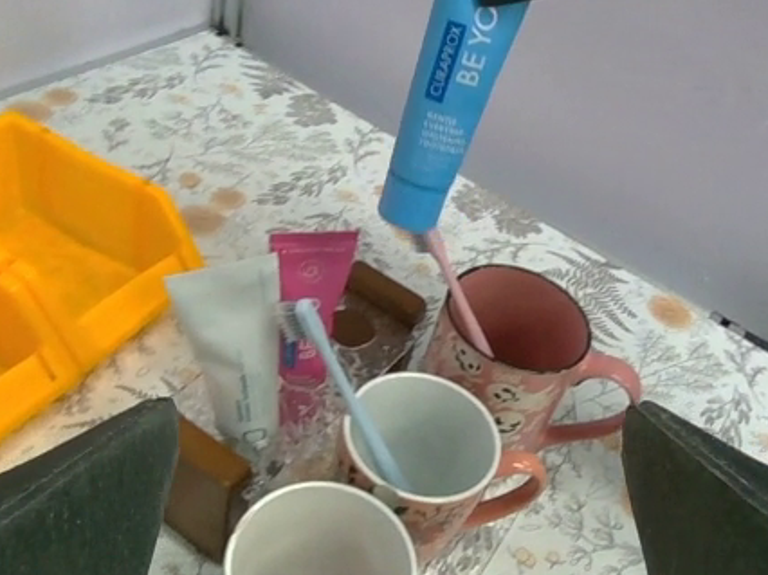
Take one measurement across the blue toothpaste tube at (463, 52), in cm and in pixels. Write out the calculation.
Physical size ~ 3.4 cm
Edges: (422, 42), (501, 62)
Size in the image = sqrt((501 - 422)**2 + (62 - 42)**2) = 81 px
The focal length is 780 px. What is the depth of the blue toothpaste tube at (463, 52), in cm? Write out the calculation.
Depth = focal length * physical size / size in the image = 780 * 3.4 / 81 = 32.7 cm
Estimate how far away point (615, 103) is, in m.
0.729
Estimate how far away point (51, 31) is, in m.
0.737
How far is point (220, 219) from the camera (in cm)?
64.2
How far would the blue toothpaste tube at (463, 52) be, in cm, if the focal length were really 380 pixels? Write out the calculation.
Depth = focal length * physical size / size in the image = 380 * 3.4 / 81 = 16.0 cm
